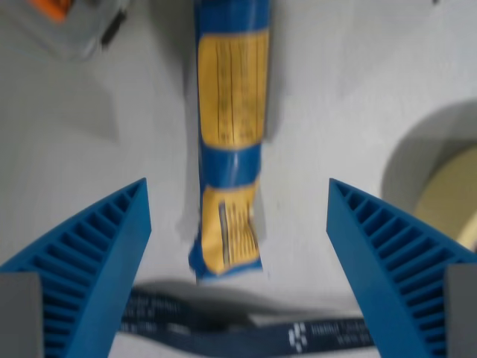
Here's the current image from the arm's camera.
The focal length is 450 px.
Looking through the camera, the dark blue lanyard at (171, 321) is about 10.8 inches away.
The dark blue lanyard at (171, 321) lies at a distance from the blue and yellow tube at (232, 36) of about 6.8 inches.
